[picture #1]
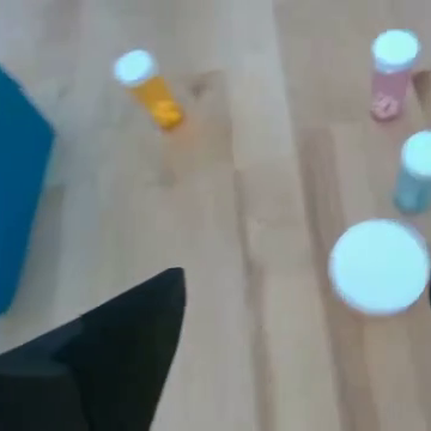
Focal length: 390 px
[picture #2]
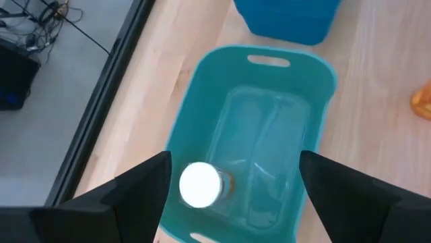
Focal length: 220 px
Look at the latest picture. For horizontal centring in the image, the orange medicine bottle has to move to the left.
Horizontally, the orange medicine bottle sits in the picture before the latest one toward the left.
